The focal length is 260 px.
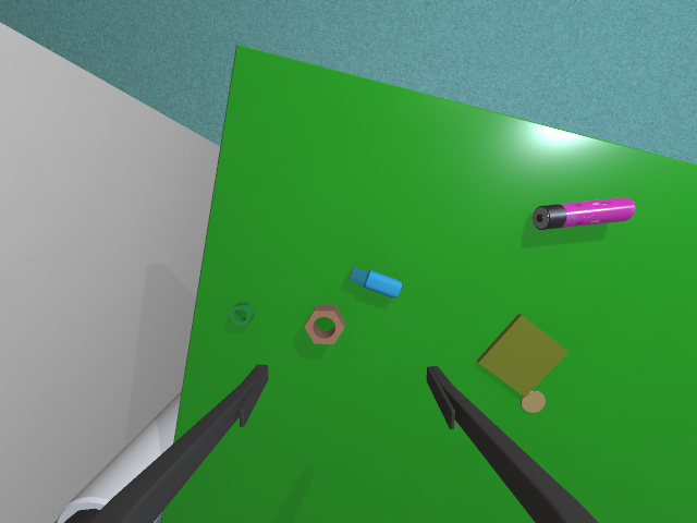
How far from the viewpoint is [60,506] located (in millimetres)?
571

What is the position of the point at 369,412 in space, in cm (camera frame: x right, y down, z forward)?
(2.2, 15.7, 27.0)

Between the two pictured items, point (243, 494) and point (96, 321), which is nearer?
point (243, 494)

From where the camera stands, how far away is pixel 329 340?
240 mm

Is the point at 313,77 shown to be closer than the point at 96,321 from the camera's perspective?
Yes

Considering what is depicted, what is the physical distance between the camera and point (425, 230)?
0.788ft

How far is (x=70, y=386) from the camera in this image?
52.5 cm

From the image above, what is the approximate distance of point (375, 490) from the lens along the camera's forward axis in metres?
0.284

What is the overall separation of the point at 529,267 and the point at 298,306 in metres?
0.223

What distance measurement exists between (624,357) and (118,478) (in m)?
0.553

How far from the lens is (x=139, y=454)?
0.320 metres

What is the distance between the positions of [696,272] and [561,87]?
1164 millimetres

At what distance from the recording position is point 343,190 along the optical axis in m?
0.236

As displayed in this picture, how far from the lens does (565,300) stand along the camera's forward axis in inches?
9.79

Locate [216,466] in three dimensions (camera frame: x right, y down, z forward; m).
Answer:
(-0.144, 0.224, 0.283)

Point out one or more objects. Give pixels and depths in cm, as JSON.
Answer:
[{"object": "battery", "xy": [583, 213], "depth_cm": 21.6}, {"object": "coin", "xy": [533, 401], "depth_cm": 26.3}, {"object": "nut", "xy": [320, 333], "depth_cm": 24.7}, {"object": "tile", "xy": [522, 355], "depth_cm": 25.3}, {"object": "plug", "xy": [377, 282], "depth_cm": 23.5}]

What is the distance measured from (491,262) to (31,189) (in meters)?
0.633

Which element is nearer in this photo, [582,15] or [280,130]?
[280,130]
